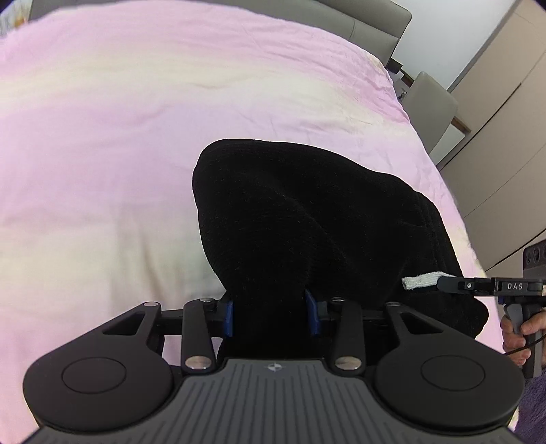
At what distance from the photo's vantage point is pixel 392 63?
3.795 ft

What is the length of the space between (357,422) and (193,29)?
0.790 metres

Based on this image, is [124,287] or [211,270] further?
[211,270]

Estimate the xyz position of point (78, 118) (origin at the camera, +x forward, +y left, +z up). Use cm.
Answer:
(30.3, 33.3, 18.5)

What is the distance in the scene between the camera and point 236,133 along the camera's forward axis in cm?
41.7

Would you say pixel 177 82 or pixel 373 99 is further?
pixel 373 99

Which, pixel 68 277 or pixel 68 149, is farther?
pixel 68 149

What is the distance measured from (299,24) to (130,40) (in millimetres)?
598

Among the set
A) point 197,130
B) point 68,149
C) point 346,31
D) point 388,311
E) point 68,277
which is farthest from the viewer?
point 346,31

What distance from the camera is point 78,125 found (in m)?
0.297

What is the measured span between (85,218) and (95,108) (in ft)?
0.759

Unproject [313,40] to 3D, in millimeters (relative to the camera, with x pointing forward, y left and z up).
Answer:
(706, -137, 655)

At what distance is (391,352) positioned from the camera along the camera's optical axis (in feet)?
0.198

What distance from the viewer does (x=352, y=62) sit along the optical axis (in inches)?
30.58

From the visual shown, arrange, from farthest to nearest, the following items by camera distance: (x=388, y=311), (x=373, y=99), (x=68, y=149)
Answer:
(x=373, y=99), (x=68, y=149), (x=388, y=311)

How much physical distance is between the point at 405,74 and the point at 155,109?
1.423 metres

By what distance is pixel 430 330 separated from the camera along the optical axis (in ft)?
0.236

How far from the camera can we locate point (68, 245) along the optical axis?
0.221m

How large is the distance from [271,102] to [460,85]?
5.785 feet

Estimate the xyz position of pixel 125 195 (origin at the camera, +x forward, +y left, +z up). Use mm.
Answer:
(283, 192, 40)

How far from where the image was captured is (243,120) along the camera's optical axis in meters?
0.441

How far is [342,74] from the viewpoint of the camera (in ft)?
2.350

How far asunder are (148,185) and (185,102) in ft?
0.674
